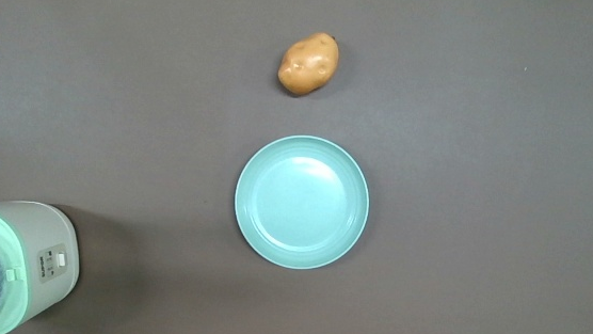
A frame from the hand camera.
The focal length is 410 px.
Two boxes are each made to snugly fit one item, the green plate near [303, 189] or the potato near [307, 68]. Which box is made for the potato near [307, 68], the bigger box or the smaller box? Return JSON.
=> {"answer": "the smaller box"}
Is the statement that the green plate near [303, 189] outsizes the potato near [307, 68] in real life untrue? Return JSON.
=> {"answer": "no"}
